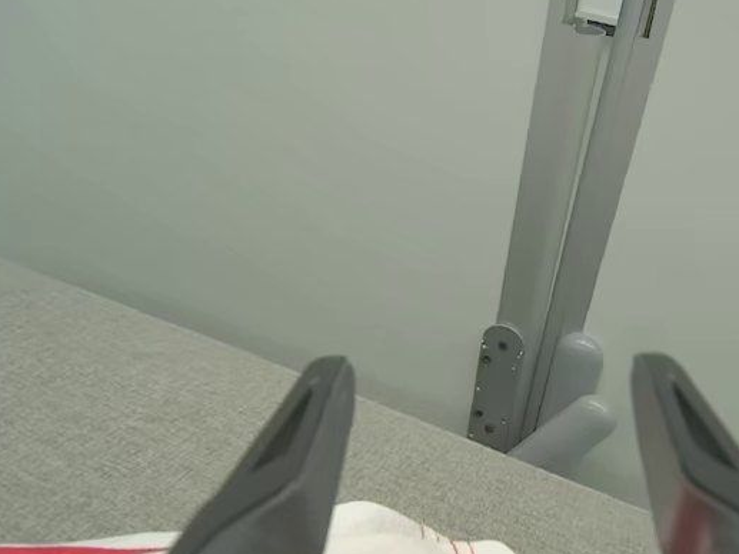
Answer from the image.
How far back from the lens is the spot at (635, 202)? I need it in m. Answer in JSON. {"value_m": 0.480}
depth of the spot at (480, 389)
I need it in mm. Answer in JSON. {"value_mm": 606}
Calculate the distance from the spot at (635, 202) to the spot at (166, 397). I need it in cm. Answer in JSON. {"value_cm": 34.2}
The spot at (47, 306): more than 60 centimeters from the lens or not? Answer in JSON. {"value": false}
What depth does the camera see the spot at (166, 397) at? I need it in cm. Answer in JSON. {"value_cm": 29.4}
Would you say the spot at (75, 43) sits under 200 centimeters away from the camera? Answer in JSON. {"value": true}
